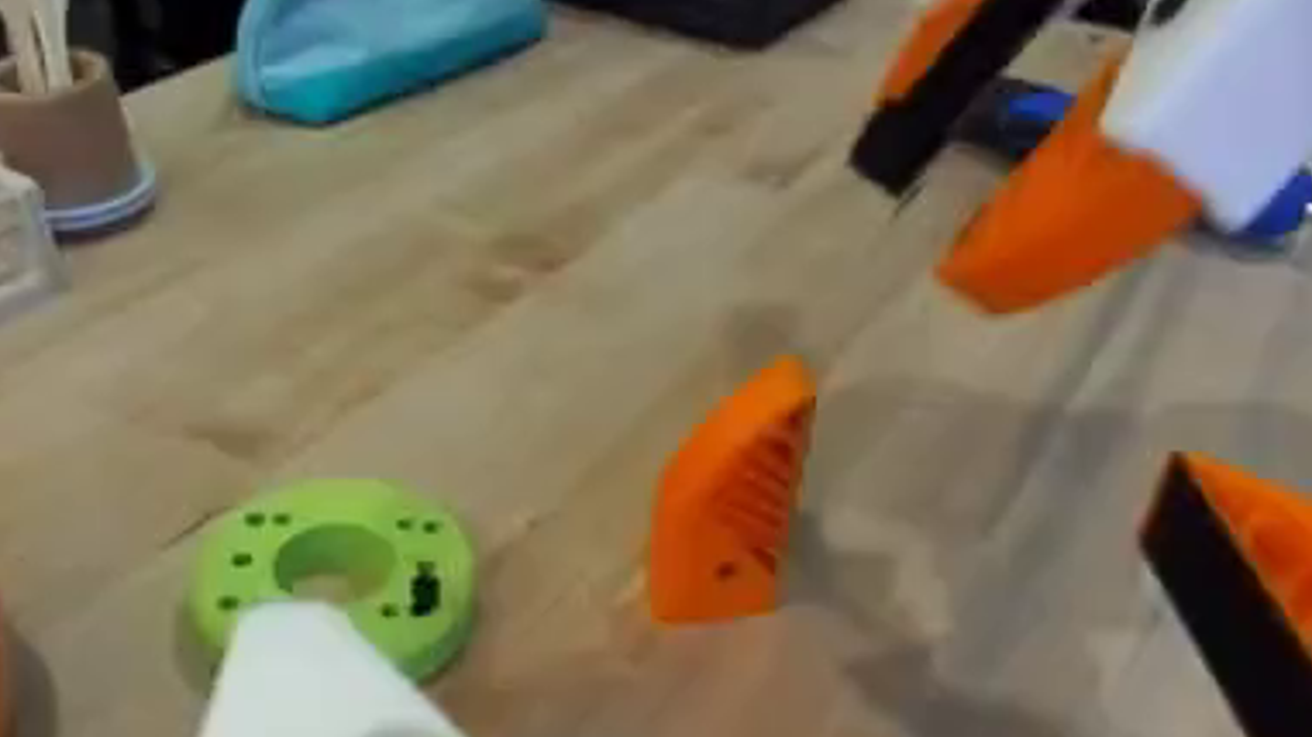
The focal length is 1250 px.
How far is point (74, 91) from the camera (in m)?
0.558
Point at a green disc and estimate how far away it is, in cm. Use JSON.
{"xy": [349, 542], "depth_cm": 40.7}
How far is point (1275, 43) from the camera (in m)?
0.226
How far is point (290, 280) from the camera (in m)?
0.563
